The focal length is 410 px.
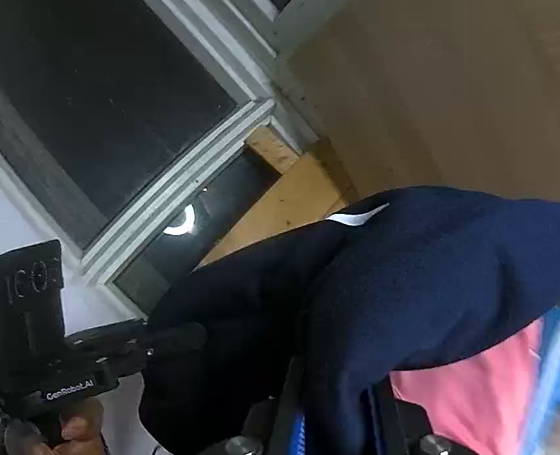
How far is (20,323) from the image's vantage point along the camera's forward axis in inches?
9.02

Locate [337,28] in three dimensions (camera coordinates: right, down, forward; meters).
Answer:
(0.060, -0.235, 0.436)

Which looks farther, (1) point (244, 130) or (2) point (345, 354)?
(1) point (244, 130)

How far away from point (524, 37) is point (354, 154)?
30.5cm

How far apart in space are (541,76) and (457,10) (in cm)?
9.4

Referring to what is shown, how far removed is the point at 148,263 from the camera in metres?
0.605

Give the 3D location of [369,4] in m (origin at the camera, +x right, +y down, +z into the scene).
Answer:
(0.085, -0.236, 0.375)

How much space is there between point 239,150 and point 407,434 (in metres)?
0.600

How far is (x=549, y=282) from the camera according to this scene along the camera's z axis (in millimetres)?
112

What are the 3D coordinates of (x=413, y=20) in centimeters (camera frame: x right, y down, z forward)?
(12.0, -20.3, 34.2)

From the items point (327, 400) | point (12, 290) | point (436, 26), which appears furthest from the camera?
point (436, 26)

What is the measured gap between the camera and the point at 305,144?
25.41 inches

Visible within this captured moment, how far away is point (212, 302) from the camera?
0.597 feet

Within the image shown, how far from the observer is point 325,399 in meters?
0.094

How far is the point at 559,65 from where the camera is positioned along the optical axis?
9.65 inches

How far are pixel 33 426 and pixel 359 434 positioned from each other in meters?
0.263

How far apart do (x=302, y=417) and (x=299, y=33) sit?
0.516 meters

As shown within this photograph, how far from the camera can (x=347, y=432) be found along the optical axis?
0.088m

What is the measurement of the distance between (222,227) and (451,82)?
410 mm

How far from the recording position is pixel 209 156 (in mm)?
616

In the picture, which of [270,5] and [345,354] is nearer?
[345,354]

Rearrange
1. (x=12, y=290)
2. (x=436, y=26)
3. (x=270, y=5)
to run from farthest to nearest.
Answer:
1. (x=270, y=5)
2. (x=436, y=26)
3. (x=12, y=290)

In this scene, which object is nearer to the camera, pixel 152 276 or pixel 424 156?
pixel 424 156
